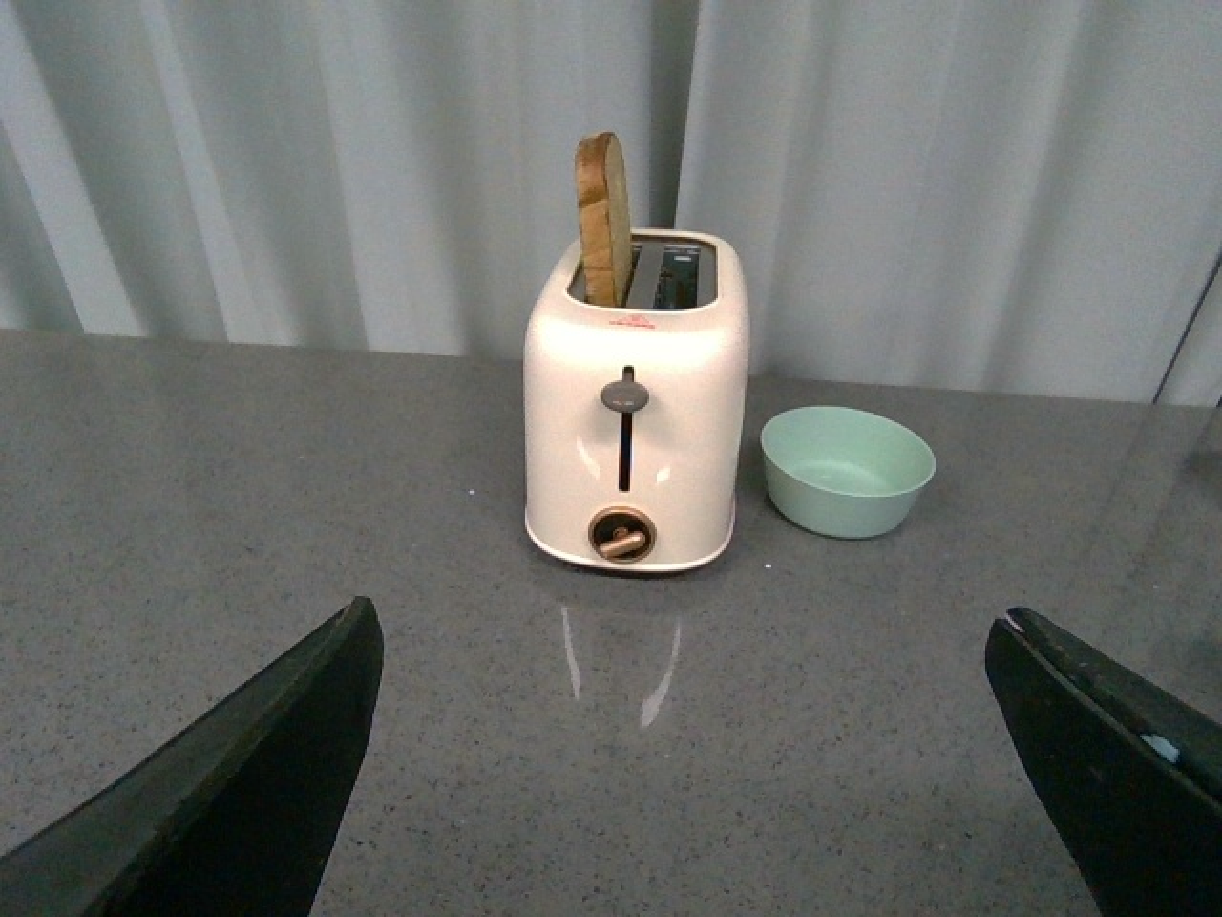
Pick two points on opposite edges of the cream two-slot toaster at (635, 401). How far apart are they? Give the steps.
Actual size: about 12.0 cm
Opposite edges: (526, 401), (743, 401)
Size in the image = 743 - 526 = 217 px
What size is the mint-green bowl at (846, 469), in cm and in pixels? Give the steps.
Actual size: about 11.3 cm
Opposite edges: (766, 472), (932, 472)
Size in the image = 932 - 766 = 166 px
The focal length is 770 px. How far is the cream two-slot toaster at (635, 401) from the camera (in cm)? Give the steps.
Distance from the camera = focal length * actual size / size in the image = 770 * 12.0 / 217 = 42.6 cm
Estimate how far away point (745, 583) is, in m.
0.48
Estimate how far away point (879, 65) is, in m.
0.59
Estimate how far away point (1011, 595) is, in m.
0.48
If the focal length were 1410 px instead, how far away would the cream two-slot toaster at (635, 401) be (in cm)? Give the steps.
Distance from the camera = focal length * actual size / size in the image = 1410 * 12.0 / 217 = 78.0 cm
